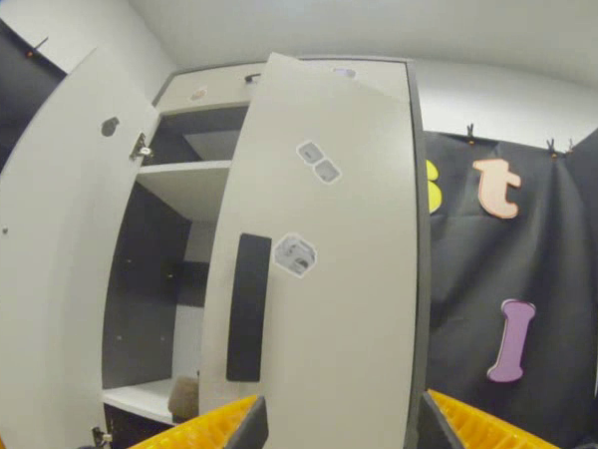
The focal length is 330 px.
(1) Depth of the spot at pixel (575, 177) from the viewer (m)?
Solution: 0.847
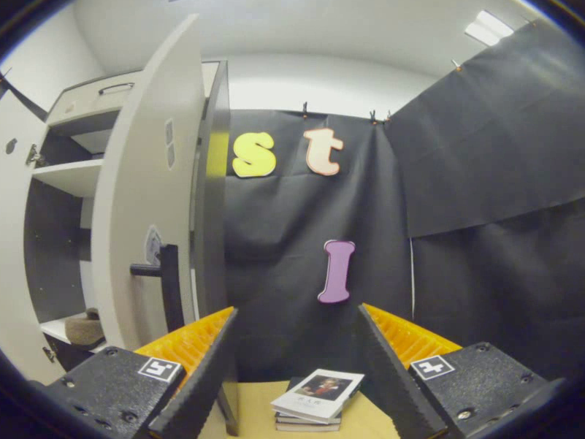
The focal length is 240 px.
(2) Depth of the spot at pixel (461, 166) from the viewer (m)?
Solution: 0.645
